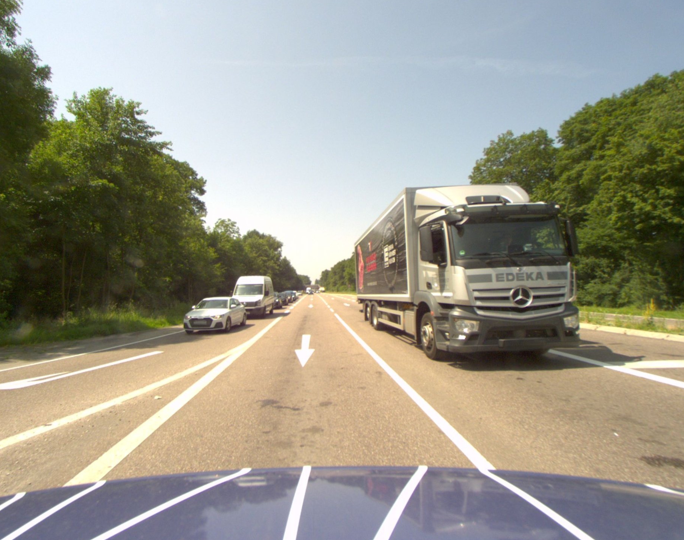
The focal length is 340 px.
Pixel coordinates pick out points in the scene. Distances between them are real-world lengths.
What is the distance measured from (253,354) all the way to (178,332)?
7212mm

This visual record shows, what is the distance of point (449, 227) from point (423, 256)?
0.72 m

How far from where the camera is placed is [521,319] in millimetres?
6591

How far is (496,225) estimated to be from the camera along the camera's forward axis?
6.82 meters

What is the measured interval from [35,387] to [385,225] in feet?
29.6

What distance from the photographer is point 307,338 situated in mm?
11951

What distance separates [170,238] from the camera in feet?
82.4

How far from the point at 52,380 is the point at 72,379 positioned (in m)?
0.36

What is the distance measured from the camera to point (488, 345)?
6.50 m

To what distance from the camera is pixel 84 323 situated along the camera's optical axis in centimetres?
1412

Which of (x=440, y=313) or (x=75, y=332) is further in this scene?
(x=75, y=332)

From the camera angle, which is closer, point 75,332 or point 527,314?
point 527,314

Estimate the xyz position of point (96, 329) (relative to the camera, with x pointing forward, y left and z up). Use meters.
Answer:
(12.57, 9.77, -2.37)

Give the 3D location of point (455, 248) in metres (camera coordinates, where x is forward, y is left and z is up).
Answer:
(8.51, -2.63, 0.49)

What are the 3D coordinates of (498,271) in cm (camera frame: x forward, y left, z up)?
(662, -282, -6)

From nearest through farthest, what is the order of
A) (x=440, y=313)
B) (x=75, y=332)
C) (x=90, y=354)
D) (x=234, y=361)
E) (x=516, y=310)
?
1. (x=516, y=310)
2. (x=440, y=313)
3. (x=234, y=361)
4. (x=90, y=354)
5. (x=75, y=332)

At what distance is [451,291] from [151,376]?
20.5 ft

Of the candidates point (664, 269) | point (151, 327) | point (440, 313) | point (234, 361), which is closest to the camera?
point (440, 313)

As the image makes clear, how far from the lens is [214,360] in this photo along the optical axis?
8.16 metres

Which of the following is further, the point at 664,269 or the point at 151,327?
the point at 664,269

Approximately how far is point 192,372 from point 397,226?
19.4 feet

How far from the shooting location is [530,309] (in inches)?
259

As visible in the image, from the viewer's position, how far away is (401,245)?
28.3ft
